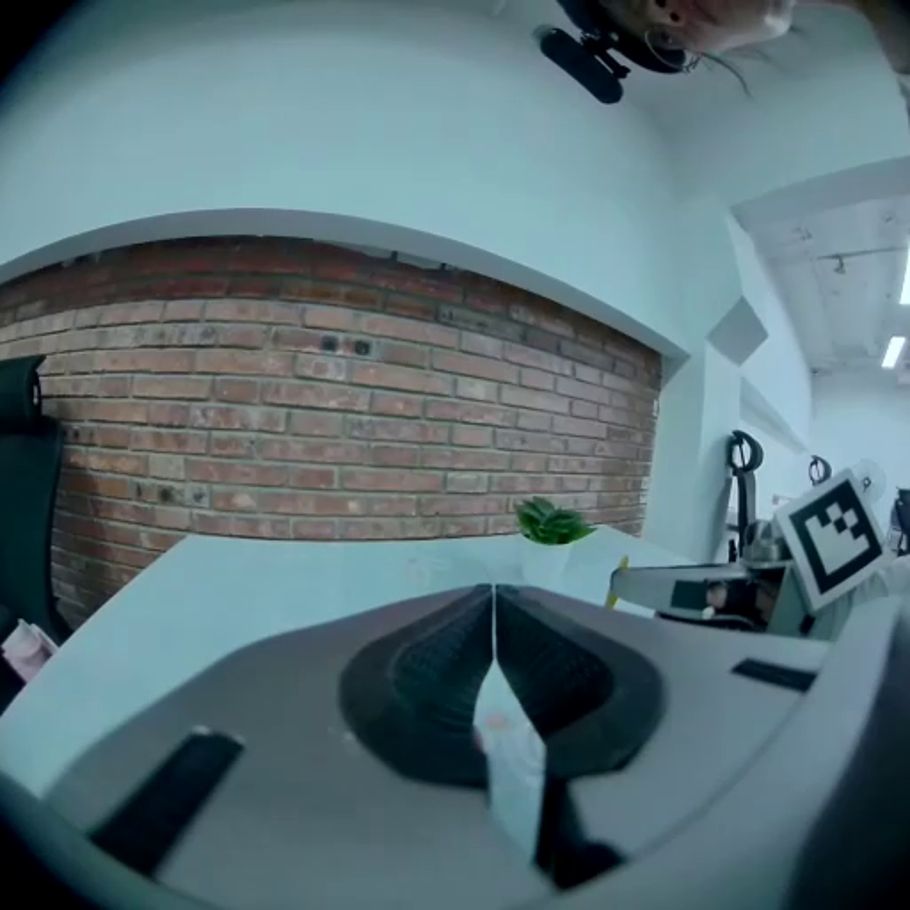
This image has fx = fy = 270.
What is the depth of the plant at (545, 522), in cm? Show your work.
True span ≈ 13.0 cm
Endpoints: (518, 511), (582, 537)
Span in the image = √((582 - 518)² + (537 - 511)²) = 69 px
Depth = focal length · true span / span in the image = 270 · 13.0 / 69 = 50.9 cm
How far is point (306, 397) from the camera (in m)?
0.49
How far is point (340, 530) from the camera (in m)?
0.55
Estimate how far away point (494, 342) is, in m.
0.67
